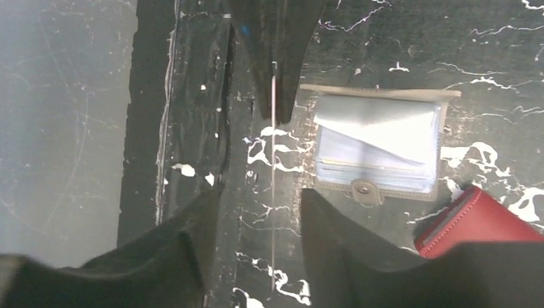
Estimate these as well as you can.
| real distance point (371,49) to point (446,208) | 152 mm |
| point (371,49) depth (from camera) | 318 mm |
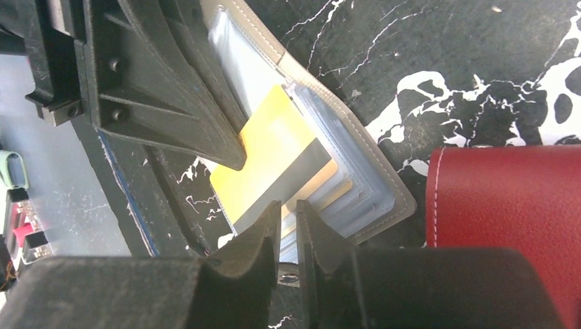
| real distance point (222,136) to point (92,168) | 309 mm |
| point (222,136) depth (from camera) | 165 mm |
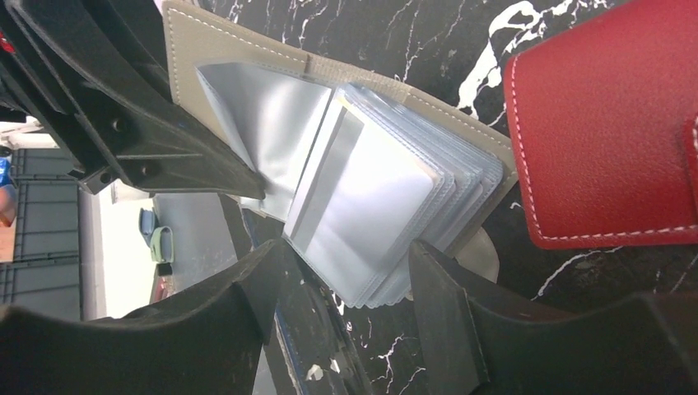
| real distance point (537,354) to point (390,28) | 204 mm |
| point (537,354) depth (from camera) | 51 mm |
